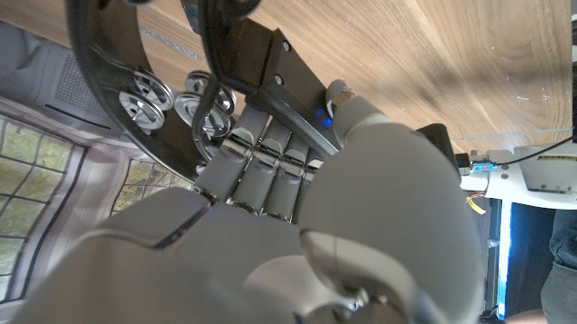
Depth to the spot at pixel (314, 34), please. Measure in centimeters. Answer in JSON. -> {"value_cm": 31.9}
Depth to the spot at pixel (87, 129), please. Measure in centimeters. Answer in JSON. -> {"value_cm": 52.0}
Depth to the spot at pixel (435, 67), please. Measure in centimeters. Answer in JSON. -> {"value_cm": 34.2}
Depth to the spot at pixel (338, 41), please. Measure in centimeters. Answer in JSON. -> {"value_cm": 32.5}
